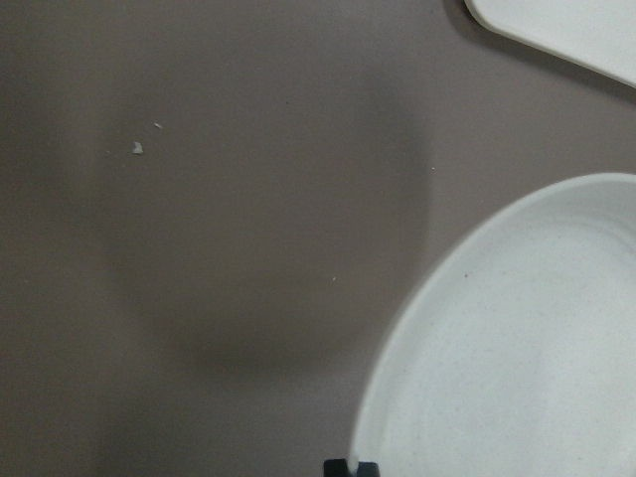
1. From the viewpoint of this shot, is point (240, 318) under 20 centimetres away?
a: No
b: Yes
a: No
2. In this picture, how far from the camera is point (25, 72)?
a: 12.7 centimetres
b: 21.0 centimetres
b: 21.0 centimetres
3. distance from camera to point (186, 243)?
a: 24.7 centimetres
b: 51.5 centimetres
a: 24.7 centimetres
